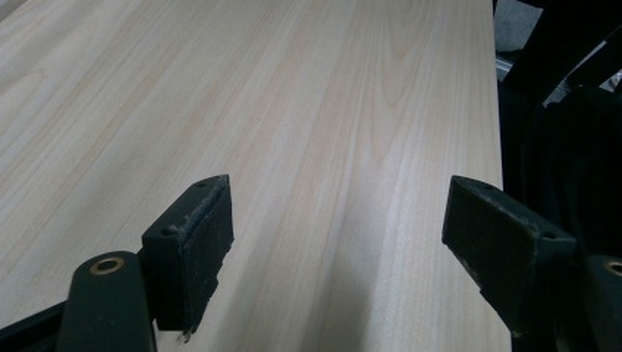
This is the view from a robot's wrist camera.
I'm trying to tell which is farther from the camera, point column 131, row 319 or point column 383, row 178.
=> Point column 383, row 178
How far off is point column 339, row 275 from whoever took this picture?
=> About 13.1 cm
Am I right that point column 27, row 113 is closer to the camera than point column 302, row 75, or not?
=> Yes
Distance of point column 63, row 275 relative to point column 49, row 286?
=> About 0.5 cm
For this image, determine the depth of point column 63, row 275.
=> About 11.3 cm
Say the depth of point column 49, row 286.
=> About 11.0 cm
